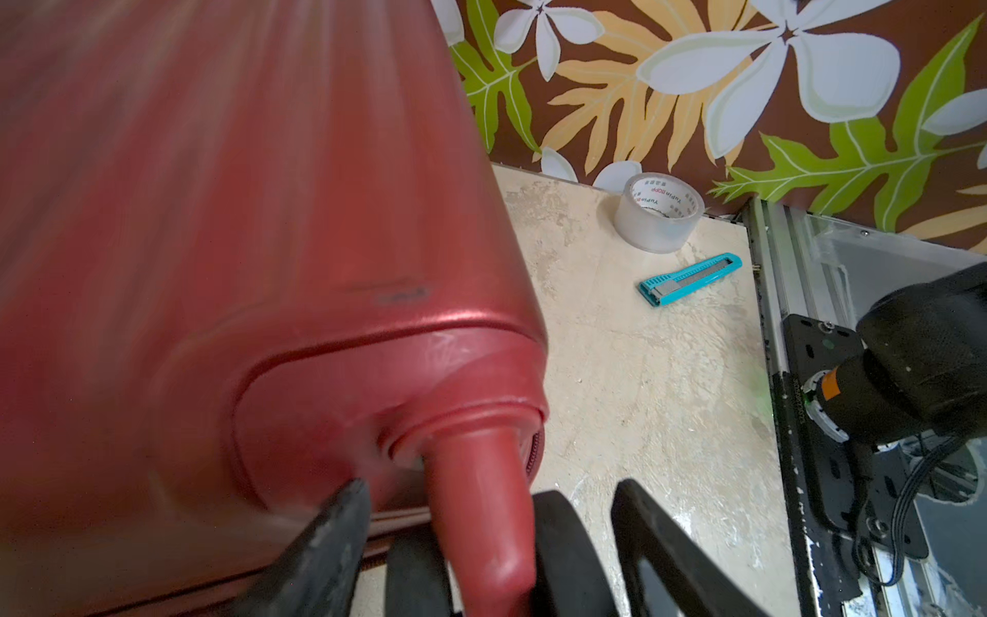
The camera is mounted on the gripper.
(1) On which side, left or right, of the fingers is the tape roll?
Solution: Right.
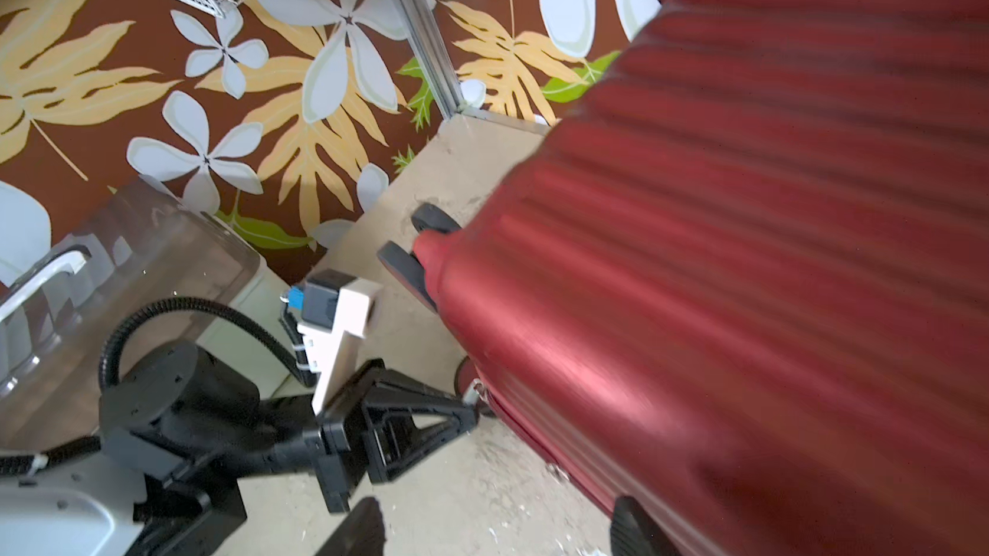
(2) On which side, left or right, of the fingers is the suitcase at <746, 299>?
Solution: Right.
